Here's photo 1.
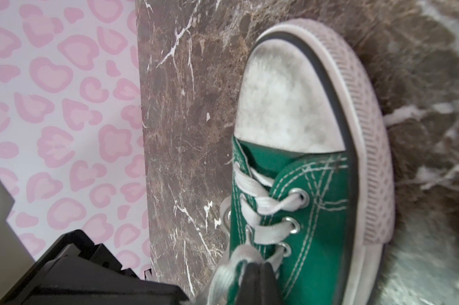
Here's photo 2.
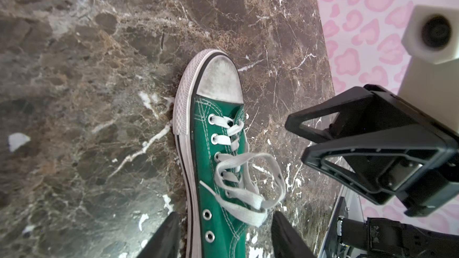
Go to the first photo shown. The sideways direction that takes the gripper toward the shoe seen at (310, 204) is right.
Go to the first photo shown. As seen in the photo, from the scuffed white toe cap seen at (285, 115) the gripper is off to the left.
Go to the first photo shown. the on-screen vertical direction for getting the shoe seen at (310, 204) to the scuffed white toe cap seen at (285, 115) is up
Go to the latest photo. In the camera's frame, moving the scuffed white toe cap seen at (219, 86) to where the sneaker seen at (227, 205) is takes 1 centimeter right, 10 centimeters down and 2 centimeters back.
